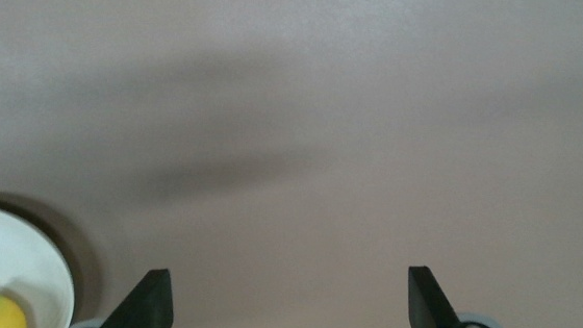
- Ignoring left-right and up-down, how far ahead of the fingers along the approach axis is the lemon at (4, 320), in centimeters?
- 22.3 cm
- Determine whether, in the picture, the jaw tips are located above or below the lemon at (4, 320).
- Above
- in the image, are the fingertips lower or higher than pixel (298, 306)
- Higher
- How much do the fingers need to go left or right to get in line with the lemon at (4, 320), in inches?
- Left: 11.8 in
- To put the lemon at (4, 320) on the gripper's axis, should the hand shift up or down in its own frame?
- Down
